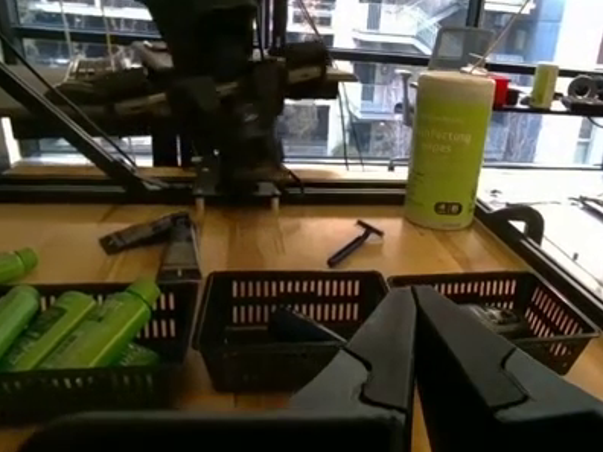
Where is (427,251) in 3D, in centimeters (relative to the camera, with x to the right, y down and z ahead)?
(16.3, 3.4, 62.3)

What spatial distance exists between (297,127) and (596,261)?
216.1 cm

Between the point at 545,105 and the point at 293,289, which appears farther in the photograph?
the point at 545,105

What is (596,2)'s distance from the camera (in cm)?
340.8

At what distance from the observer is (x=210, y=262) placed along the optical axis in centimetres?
57.7

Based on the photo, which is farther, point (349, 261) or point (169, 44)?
point (349, 261)

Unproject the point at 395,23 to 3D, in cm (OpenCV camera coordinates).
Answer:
(66.8, -144.2, 343.7)

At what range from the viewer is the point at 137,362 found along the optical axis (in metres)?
0.374

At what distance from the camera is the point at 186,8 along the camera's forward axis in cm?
39.4

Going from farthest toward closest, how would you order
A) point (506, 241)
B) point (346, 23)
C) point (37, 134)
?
1. point (346, 23)
2. point (37, 134)
3. point (506, 241)

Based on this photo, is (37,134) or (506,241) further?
(37,134)

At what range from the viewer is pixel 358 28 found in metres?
3.444

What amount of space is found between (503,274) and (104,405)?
34.7cm

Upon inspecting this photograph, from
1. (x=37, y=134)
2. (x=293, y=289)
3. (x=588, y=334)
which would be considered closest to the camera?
(x=588, y=334)

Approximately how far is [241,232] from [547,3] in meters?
3.721

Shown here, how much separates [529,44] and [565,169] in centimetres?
106.3

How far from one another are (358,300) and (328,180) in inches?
15.27

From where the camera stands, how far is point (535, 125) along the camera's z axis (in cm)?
366.8

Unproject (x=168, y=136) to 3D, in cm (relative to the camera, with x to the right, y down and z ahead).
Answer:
(-27.2, -18.7, 107.4)

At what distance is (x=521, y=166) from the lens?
3.787 metres

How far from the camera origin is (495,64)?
3.538 meters

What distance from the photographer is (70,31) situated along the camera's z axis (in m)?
3.439

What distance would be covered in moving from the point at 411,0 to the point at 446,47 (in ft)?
1.378
